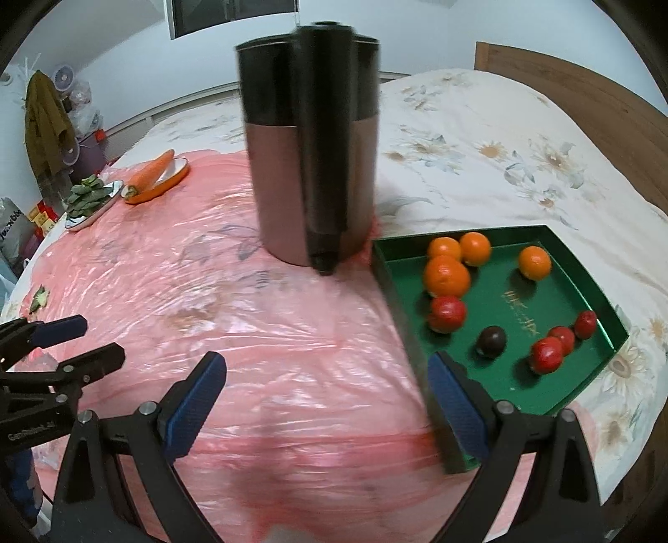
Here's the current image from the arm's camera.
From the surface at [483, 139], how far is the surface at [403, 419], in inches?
Somewhere around 26.1 in.
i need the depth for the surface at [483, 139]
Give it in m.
I'd say 0.492 m.
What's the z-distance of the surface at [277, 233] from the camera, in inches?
It's 10.4 in away.
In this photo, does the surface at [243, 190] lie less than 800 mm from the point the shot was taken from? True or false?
True.
